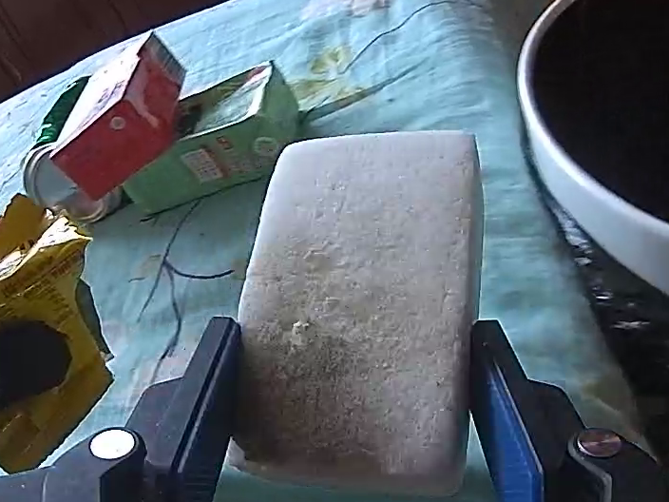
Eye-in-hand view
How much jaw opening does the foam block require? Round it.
roughly 0.04 meters
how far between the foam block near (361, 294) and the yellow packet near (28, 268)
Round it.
roughly 0.08 meters
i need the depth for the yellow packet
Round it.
roughly 0.12 meters
